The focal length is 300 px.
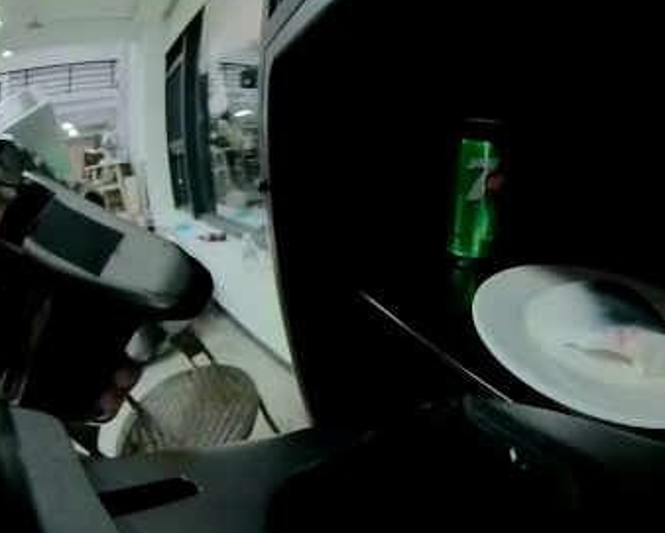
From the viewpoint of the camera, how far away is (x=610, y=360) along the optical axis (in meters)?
0.082

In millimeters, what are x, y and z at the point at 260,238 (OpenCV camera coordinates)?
(-364, -135, 1588)

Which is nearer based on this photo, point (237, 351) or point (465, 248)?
point (465, 248)

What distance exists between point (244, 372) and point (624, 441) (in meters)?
0.895

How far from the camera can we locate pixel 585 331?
0.098m

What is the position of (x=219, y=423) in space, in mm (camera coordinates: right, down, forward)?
(-285, 359, 702)

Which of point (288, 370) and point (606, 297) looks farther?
point (288, 370)

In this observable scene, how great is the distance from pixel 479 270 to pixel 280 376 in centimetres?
131.1

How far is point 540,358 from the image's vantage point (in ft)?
0.324

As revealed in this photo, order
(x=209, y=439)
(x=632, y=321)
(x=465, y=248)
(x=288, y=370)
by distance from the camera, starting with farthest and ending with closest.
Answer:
1. (x=288, y=370)
2. (x=209, y=439)
3. (x=465, y=248)
4. (x=632, y=321)

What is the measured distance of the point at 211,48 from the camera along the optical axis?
1987mm

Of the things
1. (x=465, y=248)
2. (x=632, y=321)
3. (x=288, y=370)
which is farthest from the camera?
(x=288, y=370)

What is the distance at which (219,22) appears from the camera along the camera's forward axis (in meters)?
1.800

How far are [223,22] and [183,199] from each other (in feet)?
5.677

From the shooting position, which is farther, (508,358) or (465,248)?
(465,248)

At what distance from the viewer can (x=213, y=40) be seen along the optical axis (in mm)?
1936

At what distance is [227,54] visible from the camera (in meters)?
1.812

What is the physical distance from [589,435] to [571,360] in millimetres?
49

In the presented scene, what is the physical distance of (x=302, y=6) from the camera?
0.114 meters

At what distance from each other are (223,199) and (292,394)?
1.927 metres

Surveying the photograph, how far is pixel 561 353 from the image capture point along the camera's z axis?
0.098 meters

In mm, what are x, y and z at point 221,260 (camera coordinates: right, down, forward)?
(-643, -30, 1820)

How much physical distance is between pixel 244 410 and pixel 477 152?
75.5cm
